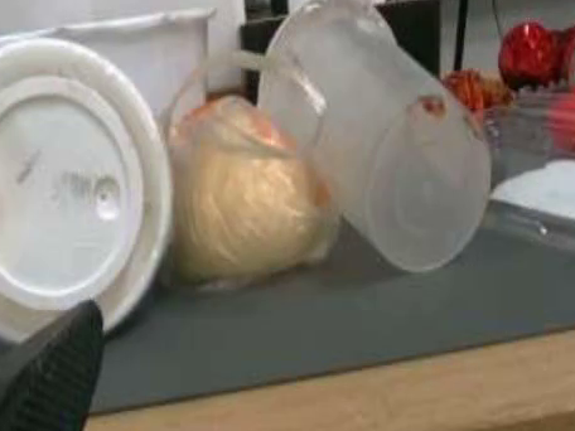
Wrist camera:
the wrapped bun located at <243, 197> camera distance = 26.3 centimetres
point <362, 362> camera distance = 20.3 centimetres
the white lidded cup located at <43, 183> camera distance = 22.3 centimetres
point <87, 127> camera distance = 22.9 centimetres
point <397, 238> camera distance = 25.2 centimetres
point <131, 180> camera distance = 23.3 centimetres
